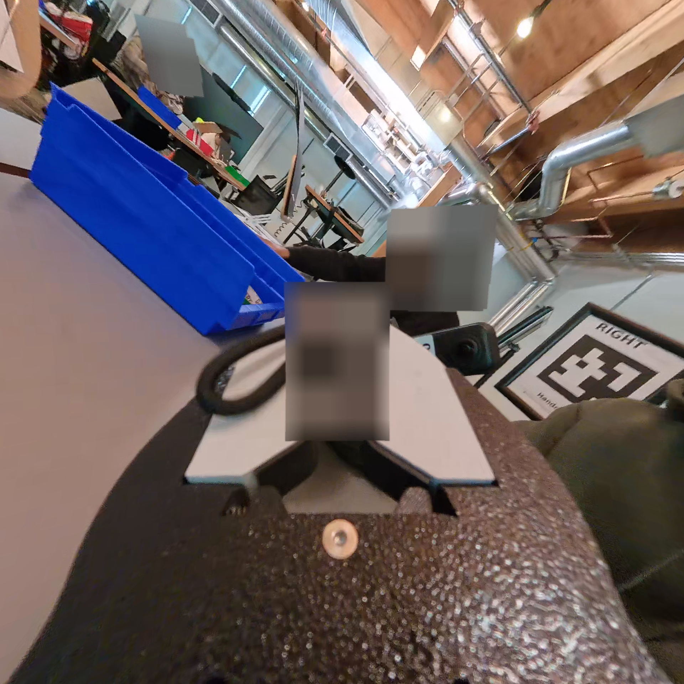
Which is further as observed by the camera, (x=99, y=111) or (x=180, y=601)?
(x=99, y=111)

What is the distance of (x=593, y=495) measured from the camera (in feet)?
1.031

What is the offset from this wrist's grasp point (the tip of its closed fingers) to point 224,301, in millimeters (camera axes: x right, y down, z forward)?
(-126, -33, 167)

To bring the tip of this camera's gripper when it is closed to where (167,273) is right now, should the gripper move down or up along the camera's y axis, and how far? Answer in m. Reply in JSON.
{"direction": "up", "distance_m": 0.065}

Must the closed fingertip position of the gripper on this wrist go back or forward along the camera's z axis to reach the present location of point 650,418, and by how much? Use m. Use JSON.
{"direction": "forward", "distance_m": 0.196}

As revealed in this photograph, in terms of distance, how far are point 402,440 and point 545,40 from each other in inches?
157.52

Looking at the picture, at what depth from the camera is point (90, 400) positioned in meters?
0.180

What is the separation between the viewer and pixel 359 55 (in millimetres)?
3046

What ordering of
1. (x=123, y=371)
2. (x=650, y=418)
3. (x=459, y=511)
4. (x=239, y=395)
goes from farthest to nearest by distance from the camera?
(x=650, y=418) > (x=123, y=371) > (x=239, y=395) > (x=459, y=511)

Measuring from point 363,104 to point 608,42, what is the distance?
3707 millimetres

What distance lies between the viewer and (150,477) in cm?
6.2

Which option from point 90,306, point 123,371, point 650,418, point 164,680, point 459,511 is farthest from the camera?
point 650,418

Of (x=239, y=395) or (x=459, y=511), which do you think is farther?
(x=239, y=395)

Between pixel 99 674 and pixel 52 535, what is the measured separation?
0.436 ft

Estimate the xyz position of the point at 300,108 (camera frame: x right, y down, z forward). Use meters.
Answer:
(-0.152, -0.865, 1.063)

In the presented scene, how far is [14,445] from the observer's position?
0.448 feet

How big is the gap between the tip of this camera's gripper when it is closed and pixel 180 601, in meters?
0.114

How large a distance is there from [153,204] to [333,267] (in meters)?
0.623

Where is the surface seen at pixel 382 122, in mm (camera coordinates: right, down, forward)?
(681, -3732, 4877)

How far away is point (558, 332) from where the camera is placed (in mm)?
741

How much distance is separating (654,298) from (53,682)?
13.014 feet

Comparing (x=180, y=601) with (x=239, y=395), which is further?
(x=239, y=395)

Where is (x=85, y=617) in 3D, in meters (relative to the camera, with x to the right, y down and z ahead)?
(-0.039, 0.042, 0.044)

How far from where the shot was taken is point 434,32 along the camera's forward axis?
2803mm

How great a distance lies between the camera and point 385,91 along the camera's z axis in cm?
320.1

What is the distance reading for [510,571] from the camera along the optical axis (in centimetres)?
4.5

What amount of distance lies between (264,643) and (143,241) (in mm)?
374
